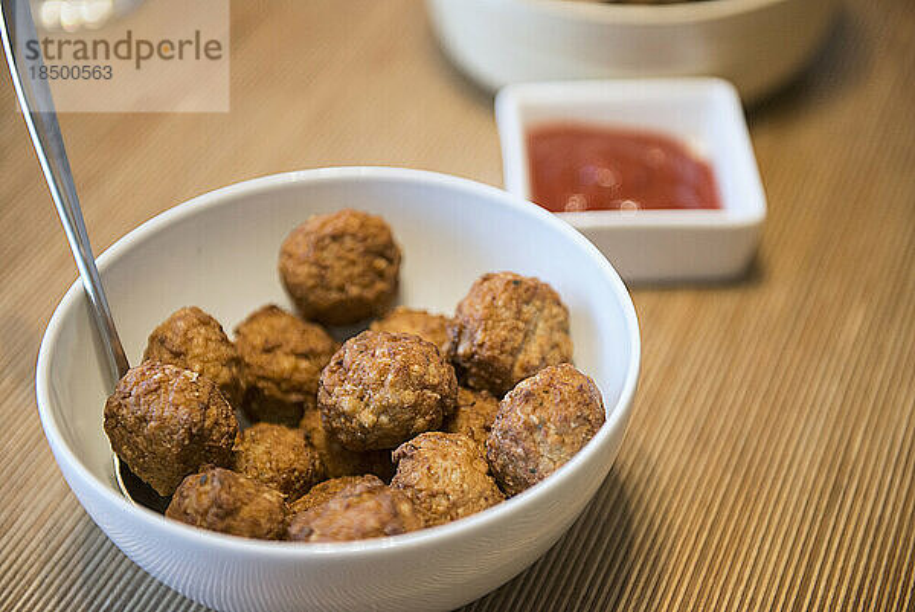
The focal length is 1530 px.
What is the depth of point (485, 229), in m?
0.452
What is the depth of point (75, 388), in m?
0.399
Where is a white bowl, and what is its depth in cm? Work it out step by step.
Pixel: (664, 115)
Opposite edges: (508, 87), (758, 237)
Span in pixels = √((758 − 508)² + (237 − 87)²) = 292 px
True span ≈ 10.1 cm
Distance = focal length × true span ÷ span in pixels = 1530 × 10.1 ÷ 292 = 52.9 cm
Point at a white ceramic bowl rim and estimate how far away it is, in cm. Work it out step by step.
Pixel: (328, 547)
Opposite edges: (35, 391), (639, 345)
Span in pixels = √((639 − 35)² + (391 − 345)²) = 606 px
True span ≈ 14.3 cm
Distance = focal length × true span ÷ span in pixels = 1530 × 14.3 ÷ 606 = 36.1 cm
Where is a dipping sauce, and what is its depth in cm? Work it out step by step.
Pixel: (615, 171)
Opposite edges: (529, 159), (714, 182)
Span in pixels = √((714 − 529)² + (182 − 159)²) = 186 px
True span ≈ 6.6 cm
Distance = focal length × true span ÷ span in pixels = 1530 × 6.6 ÷ 186 = 54.3 cm
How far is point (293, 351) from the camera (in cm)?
43.1
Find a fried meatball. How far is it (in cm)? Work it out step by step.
Pixel: (385, 389)
Opposite edges: (321, 408), (453, 371)
Span in pixels = √((453 − 321)² + (408 − 371)²) = 137 px
True span ≈ 3.6 cm
Distance = focal length × true span ÷ span in pixels = 1530 × 3.6 ÷ 137 = 40.2 cm
